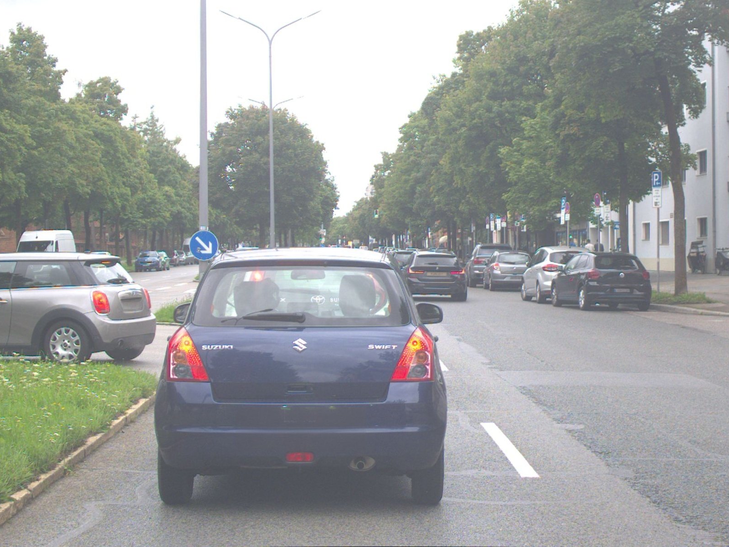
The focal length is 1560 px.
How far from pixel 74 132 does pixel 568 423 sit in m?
65.2

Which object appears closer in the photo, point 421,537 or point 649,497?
point 421,537

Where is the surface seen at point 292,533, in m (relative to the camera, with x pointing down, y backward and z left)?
(1.40, -8.45, 0.39)

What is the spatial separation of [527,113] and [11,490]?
5569 centimetres

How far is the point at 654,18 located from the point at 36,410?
2857 cm

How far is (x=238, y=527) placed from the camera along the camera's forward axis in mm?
8485

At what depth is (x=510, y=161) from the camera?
224 ft

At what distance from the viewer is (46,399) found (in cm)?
1208

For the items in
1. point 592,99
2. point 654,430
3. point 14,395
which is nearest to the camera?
point 14,395

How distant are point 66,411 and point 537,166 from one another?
47.6 meters

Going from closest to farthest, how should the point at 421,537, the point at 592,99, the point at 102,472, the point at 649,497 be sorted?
1. the point at 421,537
2. the point at 649,497
3. the point at 102,472
4. the point at 592,99

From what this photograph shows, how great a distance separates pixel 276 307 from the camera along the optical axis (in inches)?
342

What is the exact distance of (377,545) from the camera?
812 cm

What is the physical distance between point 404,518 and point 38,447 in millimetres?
2521

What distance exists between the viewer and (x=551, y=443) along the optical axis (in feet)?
40.4

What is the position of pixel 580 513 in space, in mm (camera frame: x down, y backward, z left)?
(1376, -9029, -1248)

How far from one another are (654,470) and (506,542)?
273cm

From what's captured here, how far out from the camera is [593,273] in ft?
125

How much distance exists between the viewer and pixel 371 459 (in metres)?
8.61

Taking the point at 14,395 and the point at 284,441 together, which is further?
the point at 14,395

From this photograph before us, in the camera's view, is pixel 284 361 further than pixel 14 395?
No

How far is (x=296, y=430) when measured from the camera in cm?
866

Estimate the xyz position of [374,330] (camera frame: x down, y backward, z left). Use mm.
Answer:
(320, -8833, -57)
